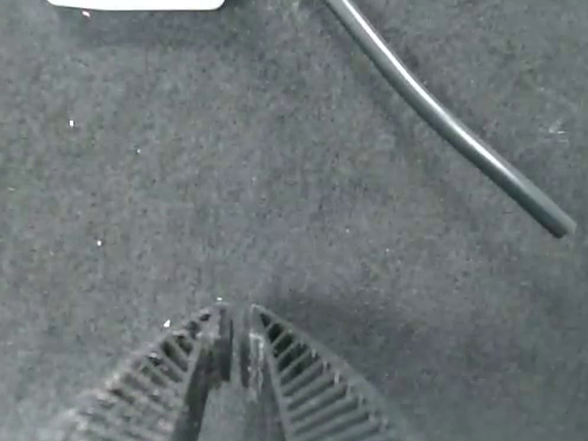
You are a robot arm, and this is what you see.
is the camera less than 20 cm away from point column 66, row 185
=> Yes
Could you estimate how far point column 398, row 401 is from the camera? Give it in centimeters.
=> 12.8
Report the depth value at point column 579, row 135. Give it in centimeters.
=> 14.0
